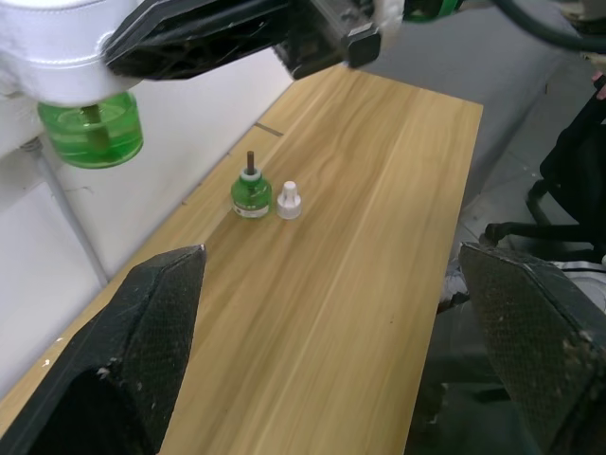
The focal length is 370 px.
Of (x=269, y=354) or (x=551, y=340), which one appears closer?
(x=551, y=340)

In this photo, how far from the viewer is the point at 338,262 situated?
39.0cm

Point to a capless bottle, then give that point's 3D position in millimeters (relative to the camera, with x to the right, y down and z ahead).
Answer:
[251, 193], at (-50, -32, 389)

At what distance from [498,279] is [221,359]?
0.906 ft

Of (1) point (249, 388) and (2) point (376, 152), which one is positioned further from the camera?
(2) point (376, 152)

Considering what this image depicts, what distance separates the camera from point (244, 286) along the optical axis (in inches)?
14.32

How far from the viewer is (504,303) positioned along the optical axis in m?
0.082

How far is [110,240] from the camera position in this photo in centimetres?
33.6

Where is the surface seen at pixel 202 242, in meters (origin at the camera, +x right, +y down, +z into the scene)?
(-0.103, 0.019, 0.395)

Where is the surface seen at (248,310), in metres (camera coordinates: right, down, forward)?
(-0.048, 0.079, 0.348)

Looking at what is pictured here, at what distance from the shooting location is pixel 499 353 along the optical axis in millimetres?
82

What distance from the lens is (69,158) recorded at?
169 mm

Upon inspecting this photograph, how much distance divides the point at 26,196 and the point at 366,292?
28.4 centimetres

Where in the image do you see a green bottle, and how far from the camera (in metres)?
(91,128), 0.155 metres

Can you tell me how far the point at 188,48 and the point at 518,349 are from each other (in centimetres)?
12.7

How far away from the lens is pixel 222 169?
468mm

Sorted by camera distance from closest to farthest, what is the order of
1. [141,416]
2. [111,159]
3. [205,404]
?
1. [141,416]
2. [111,159]
3. [205,404]

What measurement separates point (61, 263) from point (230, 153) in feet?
0.836

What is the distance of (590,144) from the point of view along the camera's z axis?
2.728ft
